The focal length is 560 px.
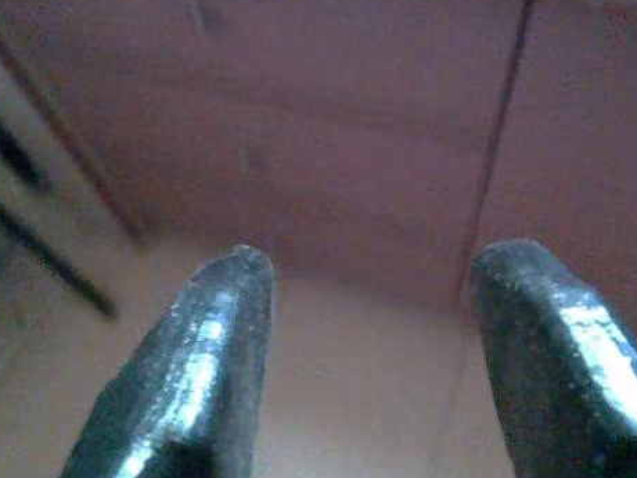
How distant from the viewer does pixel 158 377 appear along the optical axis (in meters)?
0.064

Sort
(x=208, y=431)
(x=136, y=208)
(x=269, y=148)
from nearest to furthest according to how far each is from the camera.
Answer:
(x=208, y=431)
(x=269, y=148)
(x=136, y=208)

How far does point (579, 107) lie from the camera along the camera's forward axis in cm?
36.9

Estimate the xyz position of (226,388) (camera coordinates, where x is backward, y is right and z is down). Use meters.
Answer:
(-0.065, -0.011, 0.017)

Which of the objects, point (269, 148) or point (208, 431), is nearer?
point (208, 431)

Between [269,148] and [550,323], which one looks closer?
[550,323]

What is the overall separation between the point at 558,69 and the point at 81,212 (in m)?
0.734

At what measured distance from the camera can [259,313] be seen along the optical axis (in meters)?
0.083

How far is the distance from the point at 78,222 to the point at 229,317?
93.3 cm

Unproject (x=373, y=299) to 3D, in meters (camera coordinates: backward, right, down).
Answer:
(-0.811, 0.079, 0.088)

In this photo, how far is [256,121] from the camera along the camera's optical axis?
20.90 inches

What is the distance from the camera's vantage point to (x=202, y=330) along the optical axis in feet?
0.228

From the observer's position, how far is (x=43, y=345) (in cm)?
84.4

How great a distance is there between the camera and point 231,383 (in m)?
0.066

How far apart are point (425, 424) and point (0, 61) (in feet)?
2.125

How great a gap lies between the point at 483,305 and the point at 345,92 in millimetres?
374

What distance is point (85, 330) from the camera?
0.844m

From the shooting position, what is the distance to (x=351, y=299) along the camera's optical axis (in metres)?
0.815

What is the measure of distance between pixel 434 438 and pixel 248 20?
55.4 centimetres

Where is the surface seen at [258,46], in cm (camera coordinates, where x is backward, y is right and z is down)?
(-44.3, -4.7, -15.2)

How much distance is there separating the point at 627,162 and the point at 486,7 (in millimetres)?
157

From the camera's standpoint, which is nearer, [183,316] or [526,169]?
[183,316]

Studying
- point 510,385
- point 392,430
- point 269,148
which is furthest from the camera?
point 392,430
